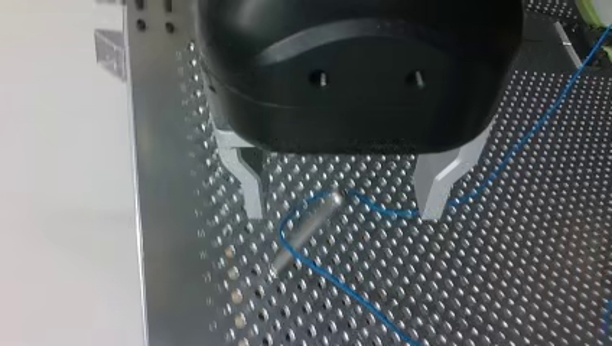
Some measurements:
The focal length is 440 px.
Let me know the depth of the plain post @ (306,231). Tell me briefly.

Somewhere near 31.8 centimeters.

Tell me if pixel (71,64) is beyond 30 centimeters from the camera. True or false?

True

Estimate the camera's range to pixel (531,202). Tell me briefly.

55.2 centimeters.

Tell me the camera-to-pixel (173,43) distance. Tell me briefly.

The depth is 47.3 centimeters.

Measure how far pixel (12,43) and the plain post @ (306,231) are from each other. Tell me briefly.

I get 34.7 centimeters.

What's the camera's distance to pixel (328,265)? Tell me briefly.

It's 41.9 centimeters away.

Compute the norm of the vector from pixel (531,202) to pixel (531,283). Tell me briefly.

Close to 11.0 centimeters.

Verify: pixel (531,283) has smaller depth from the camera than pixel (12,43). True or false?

False

